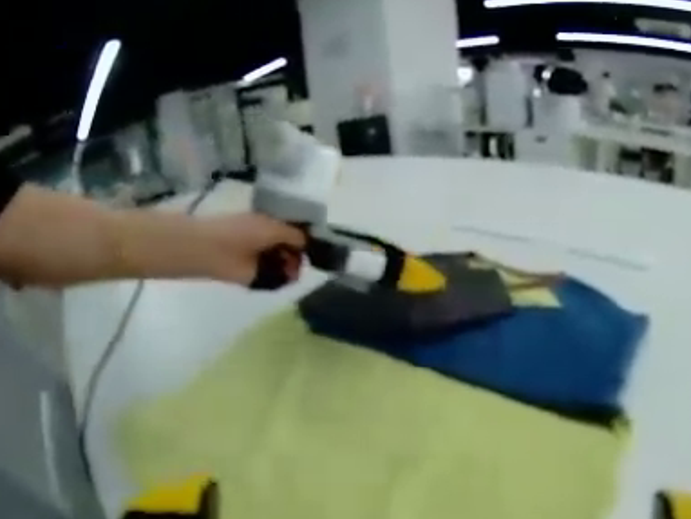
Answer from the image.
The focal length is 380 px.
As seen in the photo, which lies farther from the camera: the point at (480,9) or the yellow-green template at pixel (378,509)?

The point at (480,9)

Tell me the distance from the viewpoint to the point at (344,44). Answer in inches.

109.4 inches

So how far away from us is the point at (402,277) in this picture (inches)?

13.2 inches

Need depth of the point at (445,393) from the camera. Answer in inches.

10.2 inches

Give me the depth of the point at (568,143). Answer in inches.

78.2 inches

